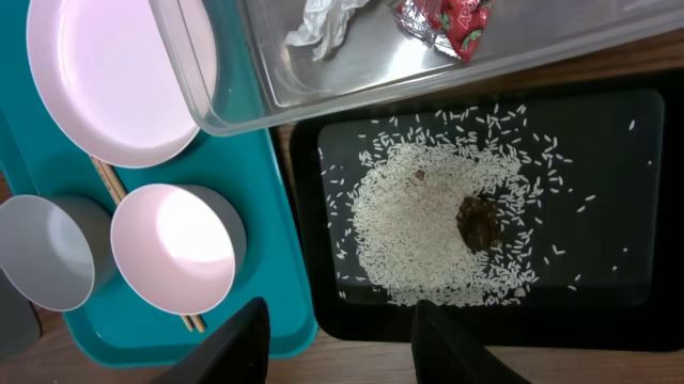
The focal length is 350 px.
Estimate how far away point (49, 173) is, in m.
0.366
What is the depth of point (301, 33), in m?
0.255
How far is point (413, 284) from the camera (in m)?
0.303
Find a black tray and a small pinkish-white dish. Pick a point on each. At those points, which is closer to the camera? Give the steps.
Black tray: pixel (637, 326), depth ≈ 25.7 cm
Small pinkish-white dish: pixel (179, 239), depth ≈ 33.8 cm
Depths: 25.7 < 33.8
Closer to the camera: black tray
